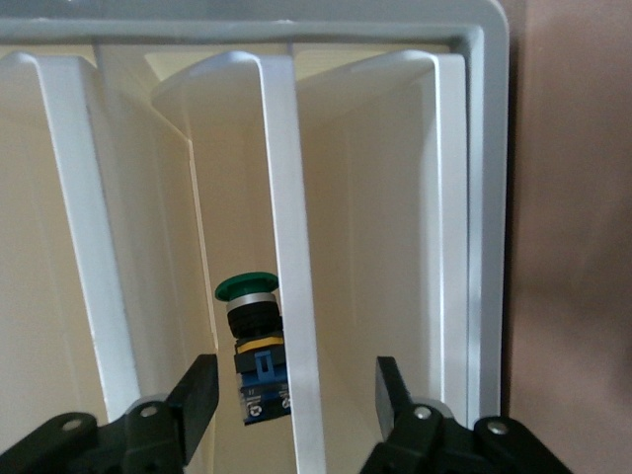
What's the distance to the point at (487, 173) from the camera position?
=> About 15.2 centimetres
The point at (268, 59) is how far from the camera?
=> About 12.8 centimetres
What depth would a depth sensor at the camera report for the point at (296, 337)?
=> About 14.5 centimetres
Distance of the point at (52, 201) from the lens?
=> About 21.3 centimetres
